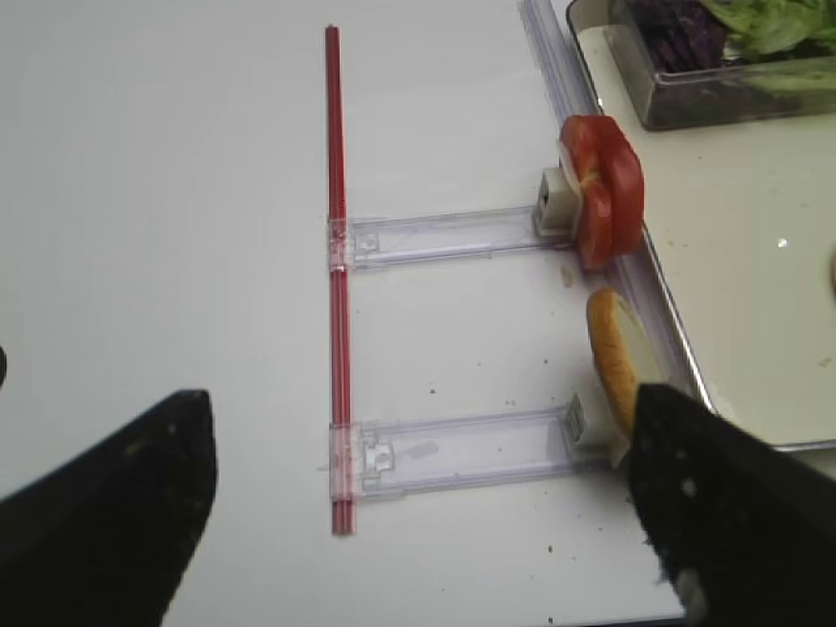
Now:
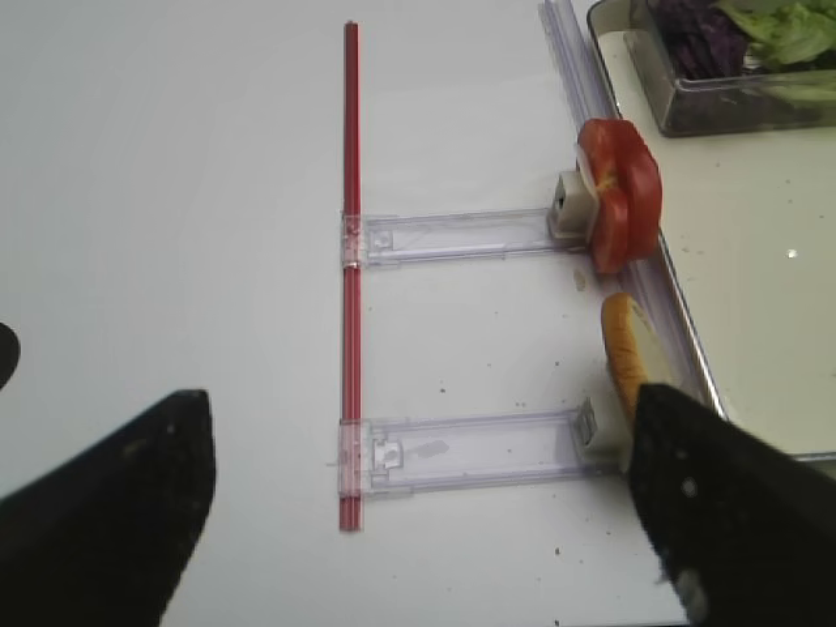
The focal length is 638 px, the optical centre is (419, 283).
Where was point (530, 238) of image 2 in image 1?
[516, 236]
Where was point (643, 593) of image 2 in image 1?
[638, 589]
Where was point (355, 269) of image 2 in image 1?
[343, 273]
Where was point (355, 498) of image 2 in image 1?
[347, 501]
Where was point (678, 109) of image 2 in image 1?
[659, 102]
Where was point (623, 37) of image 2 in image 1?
[603, 32]
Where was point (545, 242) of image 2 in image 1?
[531, 240]
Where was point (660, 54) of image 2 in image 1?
[639, 48]
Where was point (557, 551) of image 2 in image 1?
[549, 549]
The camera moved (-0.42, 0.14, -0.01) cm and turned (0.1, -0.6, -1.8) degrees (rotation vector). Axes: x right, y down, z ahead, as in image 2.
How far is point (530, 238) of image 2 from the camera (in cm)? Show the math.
Same point in image 1: (516, 236)
Lens distortion: small
Corrected for the turn = (516, 236) rotated by (-0.1, 0.6, 1.8) degrees = (524, 240)
Parallax in x = 524 - 530 = -6 px, too small to triangulate
Depth ≈ 40.5 cm
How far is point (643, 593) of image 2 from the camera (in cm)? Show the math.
Same point in image 1: (638, 589)
Lens distortion: small
Corrected for the turn = (638, 589) rotated by (-0.1, 0.6, 1.8) degrees = (636, 598)
Parallax in x = 636 - 643 = -7 px, too small to triangulate
Depth ≈ 29.4 cm
